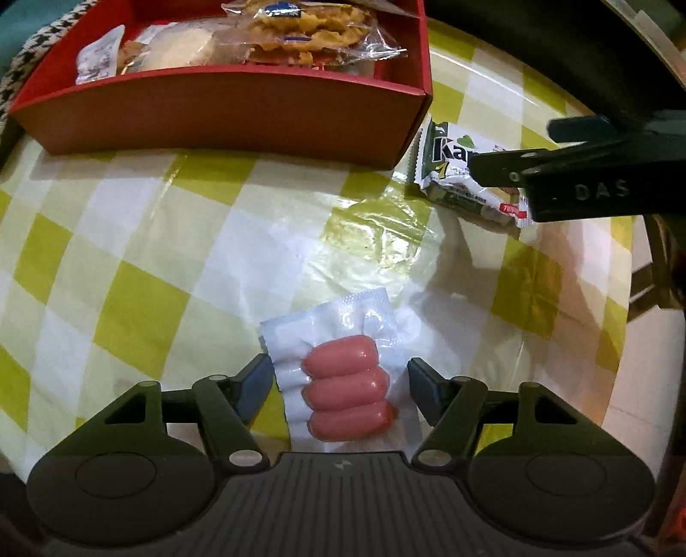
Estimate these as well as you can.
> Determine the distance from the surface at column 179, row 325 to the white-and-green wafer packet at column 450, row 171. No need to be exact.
0.19 m
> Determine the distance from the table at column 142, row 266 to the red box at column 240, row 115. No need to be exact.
0.11 m
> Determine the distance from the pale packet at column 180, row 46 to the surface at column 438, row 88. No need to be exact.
0.20 m
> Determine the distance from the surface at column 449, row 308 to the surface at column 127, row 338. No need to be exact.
0.20 m
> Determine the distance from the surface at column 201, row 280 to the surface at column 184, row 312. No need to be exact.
0.02 m
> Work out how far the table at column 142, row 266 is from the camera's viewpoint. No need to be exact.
0.17 m
